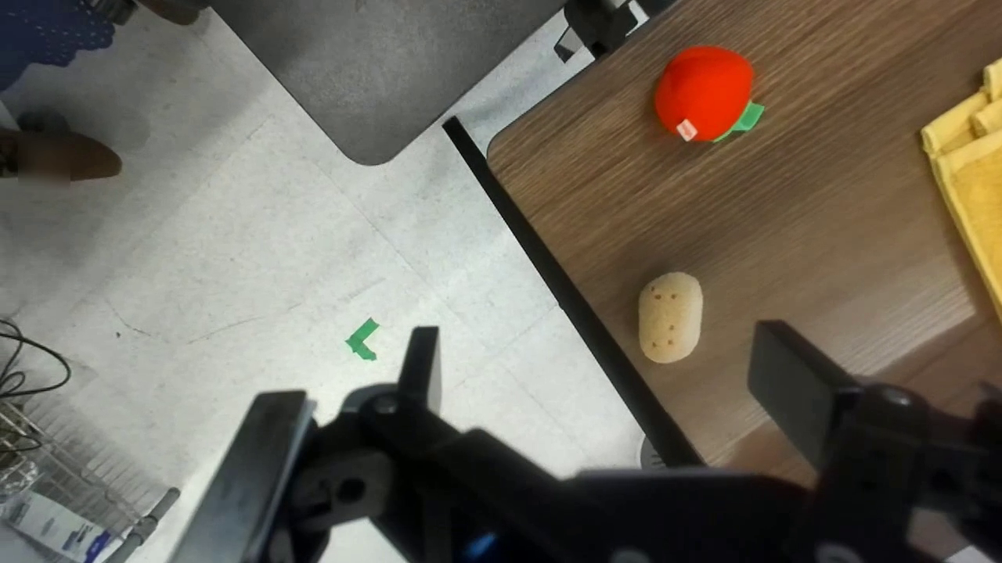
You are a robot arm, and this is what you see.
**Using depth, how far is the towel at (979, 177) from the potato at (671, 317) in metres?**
0.214 m

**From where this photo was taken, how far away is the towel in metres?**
0.360 m

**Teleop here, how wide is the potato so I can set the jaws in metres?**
0.038 m

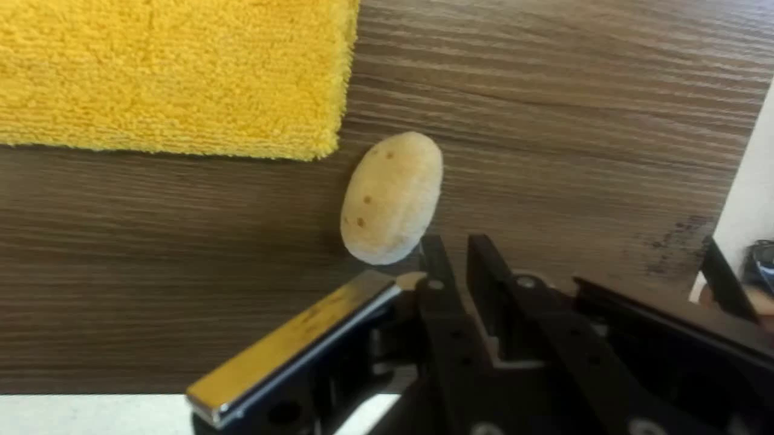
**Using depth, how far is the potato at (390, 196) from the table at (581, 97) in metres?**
0.113 m

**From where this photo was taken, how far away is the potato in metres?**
0.187 m

